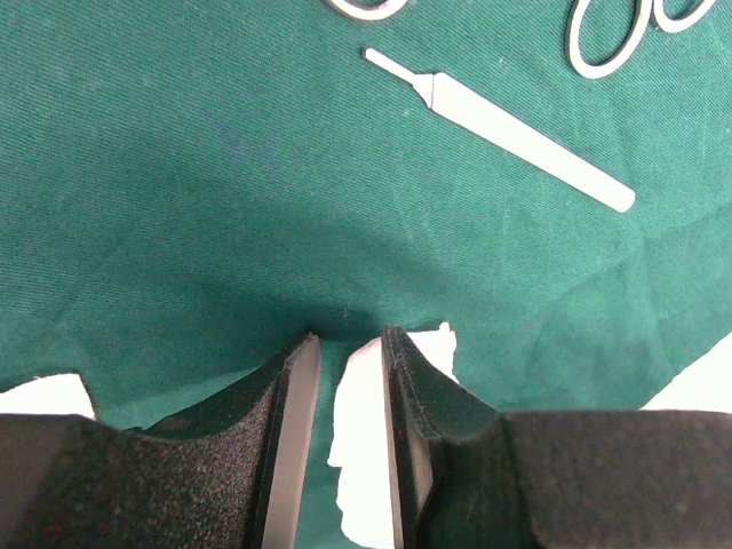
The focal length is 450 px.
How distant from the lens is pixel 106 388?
12.4cm

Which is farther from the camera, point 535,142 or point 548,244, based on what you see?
point 548,244

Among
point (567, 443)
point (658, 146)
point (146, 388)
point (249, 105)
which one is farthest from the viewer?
point (658, 146)

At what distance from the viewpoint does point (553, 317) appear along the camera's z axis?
0.195 metres

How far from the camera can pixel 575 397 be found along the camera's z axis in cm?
24.8

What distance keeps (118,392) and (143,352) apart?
0.015m

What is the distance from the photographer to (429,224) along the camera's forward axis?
0.139 m

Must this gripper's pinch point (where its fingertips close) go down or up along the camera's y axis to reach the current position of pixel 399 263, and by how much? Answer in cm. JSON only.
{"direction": "up", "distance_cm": 2.4}

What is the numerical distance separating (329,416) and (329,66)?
0.399 ft

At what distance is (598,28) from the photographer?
0.411 ft

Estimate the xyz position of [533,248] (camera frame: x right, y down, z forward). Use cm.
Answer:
(6.0, -1.2, 16.5)

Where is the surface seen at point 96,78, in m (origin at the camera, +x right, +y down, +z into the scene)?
(-0.053, -0.039, 0.086)

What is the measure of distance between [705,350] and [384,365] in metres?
0.264

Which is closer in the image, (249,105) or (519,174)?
(249,105)

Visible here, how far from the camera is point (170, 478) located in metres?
0.046

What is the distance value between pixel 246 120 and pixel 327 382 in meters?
0.094

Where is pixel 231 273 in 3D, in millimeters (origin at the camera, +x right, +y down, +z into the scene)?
(-37, -2, 121)

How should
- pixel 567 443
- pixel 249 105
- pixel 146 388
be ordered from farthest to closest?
pixel 146 388 → pixel 249 105 → pixel 567 443

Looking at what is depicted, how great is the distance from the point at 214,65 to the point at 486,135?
7.6 centimetres

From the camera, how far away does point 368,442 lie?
18.3 centimetres

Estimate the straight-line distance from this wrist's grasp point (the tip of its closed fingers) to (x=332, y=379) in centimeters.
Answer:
2.1

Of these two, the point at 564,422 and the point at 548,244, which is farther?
the point at 548,244

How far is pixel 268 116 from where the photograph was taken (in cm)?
10.3

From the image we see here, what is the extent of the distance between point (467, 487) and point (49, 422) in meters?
0.035

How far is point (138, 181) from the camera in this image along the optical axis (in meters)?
0.099

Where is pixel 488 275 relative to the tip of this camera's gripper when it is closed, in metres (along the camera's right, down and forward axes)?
(0.050, -0.020, 0.014)

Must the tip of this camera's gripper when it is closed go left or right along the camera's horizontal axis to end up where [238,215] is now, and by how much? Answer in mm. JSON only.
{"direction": "left", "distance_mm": 26}
